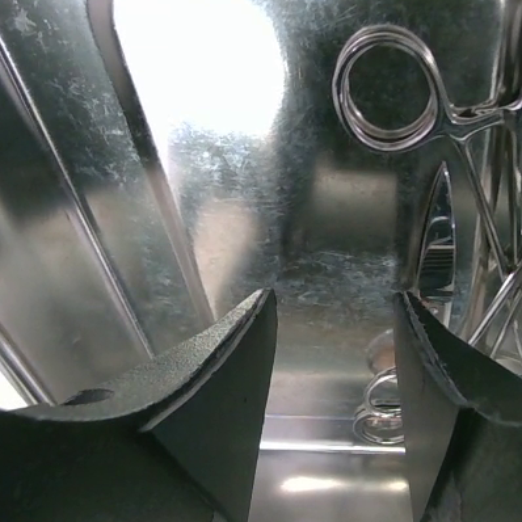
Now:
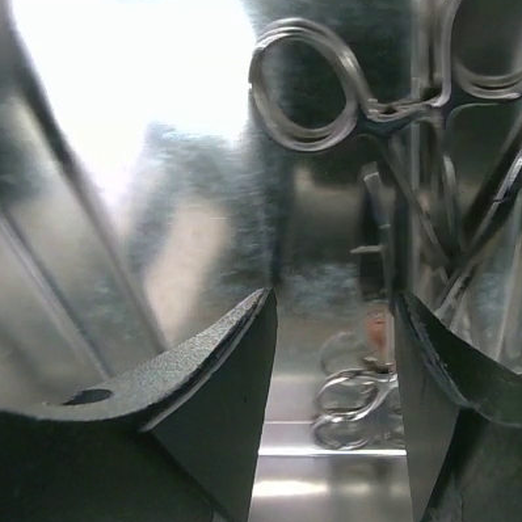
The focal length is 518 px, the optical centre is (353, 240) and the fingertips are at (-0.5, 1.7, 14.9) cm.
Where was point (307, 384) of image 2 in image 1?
[354, 381]
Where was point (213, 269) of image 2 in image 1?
[272, 263]
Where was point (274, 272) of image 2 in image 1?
[337, 267]
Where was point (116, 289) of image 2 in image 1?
[178, 280]
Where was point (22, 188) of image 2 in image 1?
[102, 180]
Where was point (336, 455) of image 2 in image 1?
[374, 451]
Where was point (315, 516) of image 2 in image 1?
[345, 511]
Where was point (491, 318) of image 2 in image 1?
out of view
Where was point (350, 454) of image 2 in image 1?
[387, 451]
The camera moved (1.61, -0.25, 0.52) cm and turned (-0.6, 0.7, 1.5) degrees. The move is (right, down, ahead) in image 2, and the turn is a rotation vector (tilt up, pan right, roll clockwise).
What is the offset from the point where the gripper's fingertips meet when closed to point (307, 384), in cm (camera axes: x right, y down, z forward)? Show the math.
Match in image 1: (354, 381)
Lens distortion: small
Without the rotation = (354, 381) rotated by (0.6, -0.7, -1.5) degrees = (351, 375)
Parallax in x = 351 - 307 = 44 px
Pixels from centre = 351 - 353 = -2 px
Depth = (focal length * move right - pixels from centre * move ahead) / parallax = (518 * 1.61 - (-2) * 0.52) / 44 = (833.98 - (-1.04)) / 44 = 835.02 / 44 = 19.0 cm
Right of the camera = (x - centre x) * depth / focal length = (307 - 353) * 19.0 / 518 = -1.7 cm
Down from the camera = (y - centre y) * depth / focal length = (384 - 240) * 19.0 / 518 = 5.3 cm
From the fingertips = (right, down, depth) - fingertips = (-1.7, 5.3, 19.0) - (-0.5, 1.7, 14.9) = (-1.2, 3.6, 4.1) cm
Between the fingers? no
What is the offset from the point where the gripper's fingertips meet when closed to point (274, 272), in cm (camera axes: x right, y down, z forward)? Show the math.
Match in image 1: (337, 267)
Lens distortion: small
Without the rotation = (337, 267) rotated by (0.6, -0.7, -1.5) degrees = (331, 262)
Parallax in x = 331 - 274 = 57 px
Pixels from centre = 331 - 353 = -22 px
Depth = (focal length * move right - pixels from centre * move ahead) / parallax = (518 * 1.61 - (-22) * 0.52) / 57 = (833.98 - (-11.44)) / 57 = 845.42 / 57 = 14.8 cm
Right of the camera = (x - centre x) * depth / focal length = (274 - 353) * 14.8 / 518 = -2.3 cm
Down from the camera = (y - centre y) * depth / focal length = (272 - 240) * 14.8 / 518 = 0.9 cm
From the fingertips = (right, down, depth) - fingertips = (-2.3, 0.9, 14.8) - (-0.5, 1.7, 14.9) = (-1.8, -0.8, -0.1) cm
Between the fingers? maybe
